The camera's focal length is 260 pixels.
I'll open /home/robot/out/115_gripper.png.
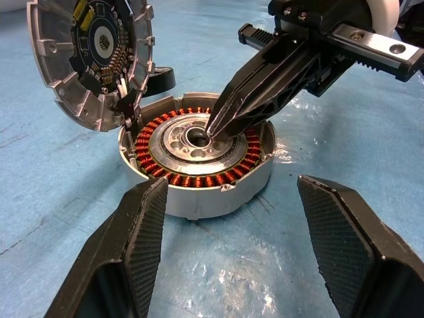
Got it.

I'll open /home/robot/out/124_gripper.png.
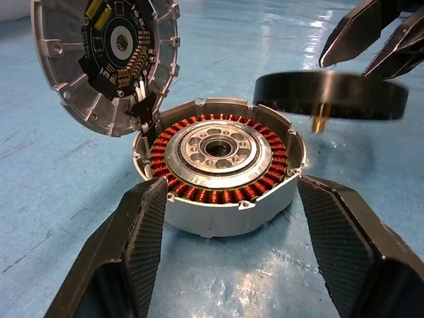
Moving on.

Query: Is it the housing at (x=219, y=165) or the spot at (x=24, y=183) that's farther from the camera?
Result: The farther one is the spot at (x=24, y=183).
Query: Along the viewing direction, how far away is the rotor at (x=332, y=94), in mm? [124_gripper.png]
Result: The camera is 132mm from the rotor at (x=332, y=94).
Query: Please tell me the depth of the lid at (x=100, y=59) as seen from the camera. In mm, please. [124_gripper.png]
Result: Somewhere near 121mm.
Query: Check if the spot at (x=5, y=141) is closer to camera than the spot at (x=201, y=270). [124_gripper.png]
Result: No.
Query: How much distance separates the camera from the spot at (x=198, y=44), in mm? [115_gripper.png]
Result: The depth is 369mm.
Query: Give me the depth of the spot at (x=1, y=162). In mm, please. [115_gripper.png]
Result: 186mm from the camera.
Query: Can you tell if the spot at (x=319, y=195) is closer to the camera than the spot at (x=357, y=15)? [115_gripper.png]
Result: Yes.
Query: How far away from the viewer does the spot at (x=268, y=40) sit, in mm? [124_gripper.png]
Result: Close to 388mm.
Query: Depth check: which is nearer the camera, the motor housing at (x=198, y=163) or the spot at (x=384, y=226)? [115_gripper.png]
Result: The nearer one is the spot at (x=384, y=226).
